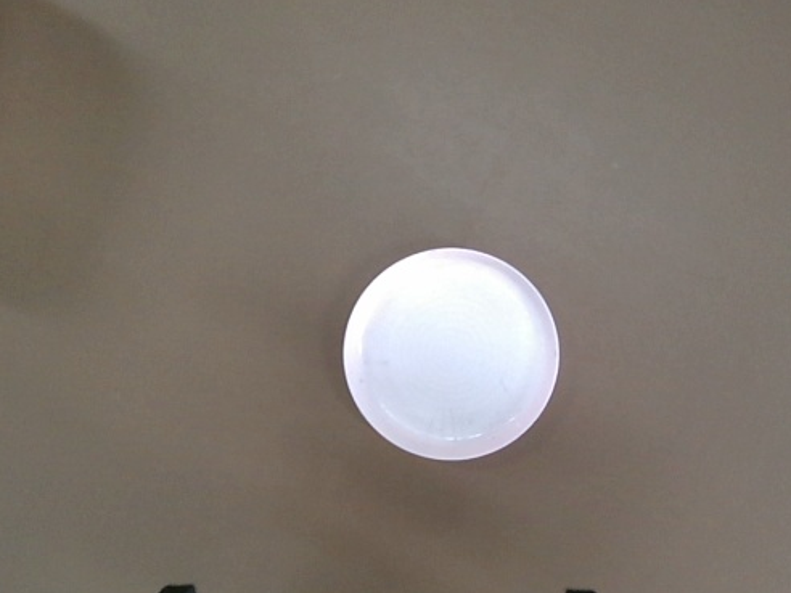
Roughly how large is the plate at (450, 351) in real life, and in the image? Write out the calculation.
Real span ~ 18.5 cm
Opposite edges: (344, 353), (558, 353)
Span in pixels = 558 - 344 = 214 px
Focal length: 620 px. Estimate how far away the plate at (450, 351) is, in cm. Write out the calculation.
Distance from the camera = focal length * real span / span in pixels = 620 * 18.5 / 214 = 53.6 cm
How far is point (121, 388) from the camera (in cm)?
57.9
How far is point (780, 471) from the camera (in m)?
0.556
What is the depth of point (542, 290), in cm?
53.8
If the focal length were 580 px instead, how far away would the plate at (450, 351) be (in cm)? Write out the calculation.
Distance from the camera = focal length * real span / span in pixels = 580 * 18.5 / 214 = 50.1 cm
